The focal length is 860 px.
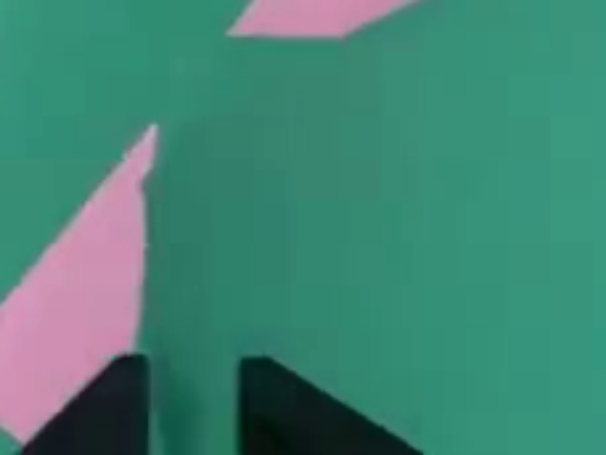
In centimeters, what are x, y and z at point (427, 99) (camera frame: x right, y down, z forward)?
(3.3, -3.6, 25.4)

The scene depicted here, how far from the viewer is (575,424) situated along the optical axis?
22.9cm

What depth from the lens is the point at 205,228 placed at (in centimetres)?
24.3

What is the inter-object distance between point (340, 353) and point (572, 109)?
0.091 meters

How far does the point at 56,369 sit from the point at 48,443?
16.4cm

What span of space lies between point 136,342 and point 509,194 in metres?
0.108

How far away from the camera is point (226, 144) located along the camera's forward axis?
9.85 inches

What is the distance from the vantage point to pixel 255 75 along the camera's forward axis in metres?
0.257

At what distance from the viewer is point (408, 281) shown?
0.238 m

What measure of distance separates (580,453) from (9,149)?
0.570ft

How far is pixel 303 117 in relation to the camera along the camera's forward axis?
0.253 metres

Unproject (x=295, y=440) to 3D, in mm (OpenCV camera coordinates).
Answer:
(-1, 20, 81)

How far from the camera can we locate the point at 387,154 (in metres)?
0.249

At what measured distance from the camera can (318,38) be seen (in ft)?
0.855

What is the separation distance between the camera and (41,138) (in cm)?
24.8

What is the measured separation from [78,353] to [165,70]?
0.288ft

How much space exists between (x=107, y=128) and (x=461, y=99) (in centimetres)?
10.0

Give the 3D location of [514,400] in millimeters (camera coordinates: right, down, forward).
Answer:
(51, 44, 230)
